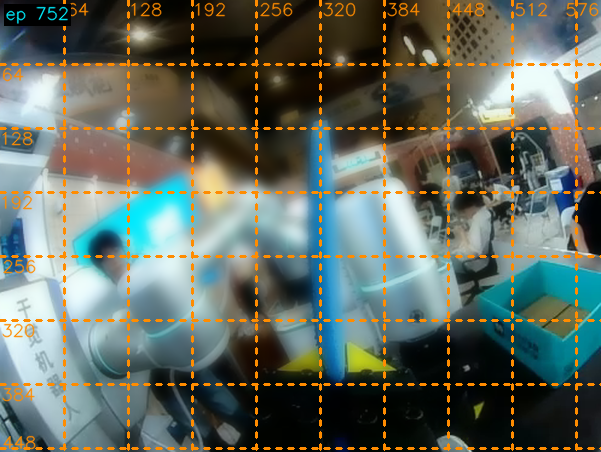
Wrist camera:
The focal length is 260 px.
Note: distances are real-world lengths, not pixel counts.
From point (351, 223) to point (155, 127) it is 424 cm.
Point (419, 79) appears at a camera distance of 535 cm.
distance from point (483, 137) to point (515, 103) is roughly 134 cm
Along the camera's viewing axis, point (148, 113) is 320 cm out.
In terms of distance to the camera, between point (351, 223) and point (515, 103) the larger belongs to point (515, 103).
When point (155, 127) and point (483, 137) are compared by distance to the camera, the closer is point (155, 127).
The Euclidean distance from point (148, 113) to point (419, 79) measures 614 cm.
